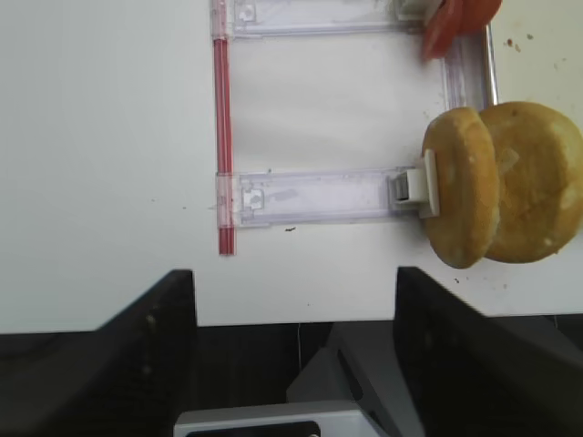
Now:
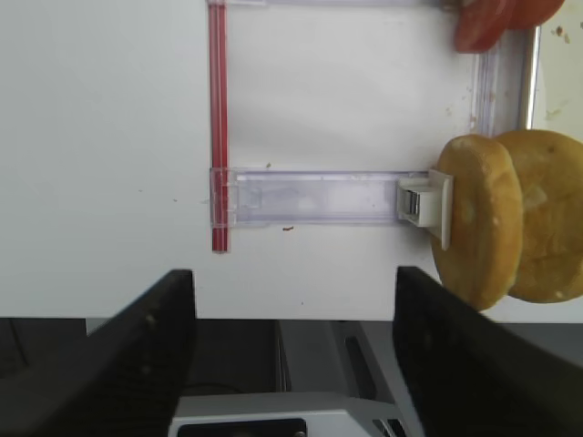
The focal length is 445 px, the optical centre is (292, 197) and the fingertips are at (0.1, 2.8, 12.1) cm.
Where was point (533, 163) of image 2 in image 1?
[502, 130]
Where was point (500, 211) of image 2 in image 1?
[474, 150]
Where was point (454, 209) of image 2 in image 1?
[439, 180]
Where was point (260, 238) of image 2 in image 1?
[265, 240]
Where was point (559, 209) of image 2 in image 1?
[530, 161]
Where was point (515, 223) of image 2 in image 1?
[488, 158]
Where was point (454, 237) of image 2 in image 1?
[442, 205]
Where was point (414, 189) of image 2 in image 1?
[402, 173]
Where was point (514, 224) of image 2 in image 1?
[487, 159]
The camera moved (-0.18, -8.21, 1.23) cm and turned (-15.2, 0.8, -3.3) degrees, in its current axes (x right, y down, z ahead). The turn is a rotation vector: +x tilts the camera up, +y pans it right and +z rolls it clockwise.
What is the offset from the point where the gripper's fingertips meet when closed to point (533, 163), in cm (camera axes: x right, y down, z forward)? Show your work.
Match in image 1: (502, 130)
Lens distortion: small
Corrected for the turn = (502, 130) rotated by (15.2, -0.8, 3.3) degrees = (517, 16)
Shift in y = 16 - 163 = -147 px
Pixels from centre = 16 - 197 = -181 px
Depth = (focal length · move down - pixels from centre · move ahead) / shift = (445 · (-8.21) - (-181) · 1.23) / (-147) = (-3653.45 - (-222.63)) / (-147) = -3430.82 / (-147) = 23.3 cm
Right of the camera = (x - centre x) · depth / focal length = (533 - 292) · 23.3 / 445 = 12.6 cm
Down from the camera = (y - centre y) · depth / focal length = (163 - 197) · 23.3 / 445 = -1.8 cm
From the fingertips = (right, down, depth) - fingertips = (12.6, -1.8, 23.3) - (0.1, 2.8, 12.1) = (12.5, -4.6, 11.2) cm
Between the fingers? no
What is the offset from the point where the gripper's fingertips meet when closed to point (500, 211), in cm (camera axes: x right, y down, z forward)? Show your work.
Match in image 1: (474, 150)
Lens distortion: small
Corrected for the turn = (474, 150) rotated by (15.2, -0.8, 3.3) degrees = (484, 36)
Shift in y = 36 - 211 = -175 px
Pixels from centre = 36 - 197 = -161 px
Depth = (focal length · move down - pixels from centre · move ahead) / shift = (445 · (-8.21) - (-161) · 1.23) / (-175) = (-3653.45 - (-198.03)) / (-175) = -3455.42 / (-175) = 19.7 cm
Right of the camera = (x - centre x) · depth / focal length = (500 - 292) · 19.7 / 445 = 9.2 cm
Down from the camera = (y - centre y) · depth / focal length = (211 - 197) · 19.7 / 445 = 0.6 cm
From the fingertips = (right, down, depth) - fingertips = (9.2, 0.6, 19.7) - (0.1, 2.8, 12.1) = (9.1, -2.2, 7.6) cm
Between the fingers? no
